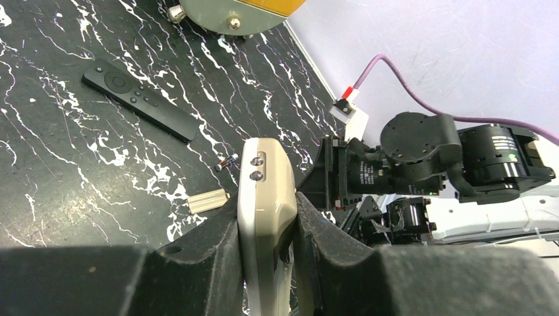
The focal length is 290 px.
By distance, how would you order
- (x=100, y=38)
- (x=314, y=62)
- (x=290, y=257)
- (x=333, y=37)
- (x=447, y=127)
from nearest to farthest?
(x=290, y=257)
(x=447, y=127)
(x=100, y=38)
(x=333, y=37)
(x=314, y=62)

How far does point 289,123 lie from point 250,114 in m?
0.100

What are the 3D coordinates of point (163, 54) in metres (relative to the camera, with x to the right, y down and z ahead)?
(-0.169, -0.161, 0.431)

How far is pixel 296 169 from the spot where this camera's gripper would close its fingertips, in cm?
39.6

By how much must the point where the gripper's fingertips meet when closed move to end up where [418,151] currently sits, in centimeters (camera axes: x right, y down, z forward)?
(14.1, -2.7, 12.3)

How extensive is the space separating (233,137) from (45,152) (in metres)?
0.245

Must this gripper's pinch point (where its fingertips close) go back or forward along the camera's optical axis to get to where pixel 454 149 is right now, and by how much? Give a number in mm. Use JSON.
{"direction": "forward", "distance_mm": 123}

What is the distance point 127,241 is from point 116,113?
158mm

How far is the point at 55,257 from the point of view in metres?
0.033

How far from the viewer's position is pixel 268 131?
1.730 feet

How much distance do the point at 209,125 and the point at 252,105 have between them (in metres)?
0.113

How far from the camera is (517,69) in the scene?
1.838 ft

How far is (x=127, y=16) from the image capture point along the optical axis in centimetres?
41.2

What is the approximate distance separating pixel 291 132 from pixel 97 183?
0.357 m

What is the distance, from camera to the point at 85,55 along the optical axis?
352 millimetres

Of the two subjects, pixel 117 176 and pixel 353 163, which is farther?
pixel 353 163

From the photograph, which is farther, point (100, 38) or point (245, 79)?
point (245, 79)

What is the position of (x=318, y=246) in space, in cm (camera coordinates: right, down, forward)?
(1.2, 2.3, 7.6)

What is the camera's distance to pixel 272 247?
0.322 ft

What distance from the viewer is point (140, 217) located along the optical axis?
0.330 metres

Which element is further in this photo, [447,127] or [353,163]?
[353,163]

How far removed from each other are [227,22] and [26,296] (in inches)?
20.30

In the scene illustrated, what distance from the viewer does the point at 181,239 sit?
8.4 cm

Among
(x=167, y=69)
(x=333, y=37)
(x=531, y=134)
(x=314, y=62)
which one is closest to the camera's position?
(x=531, y=134)

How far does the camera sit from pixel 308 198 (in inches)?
15.81

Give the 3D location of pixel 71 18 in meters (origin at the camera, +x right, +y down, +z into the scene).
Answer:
(-0.257, -0.180, 0.357)

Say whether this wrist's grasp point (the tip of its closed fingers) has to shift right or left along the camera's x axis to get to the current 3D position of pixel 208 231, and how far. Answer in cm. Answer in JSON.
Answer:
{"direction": "left", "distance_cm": 1.8}
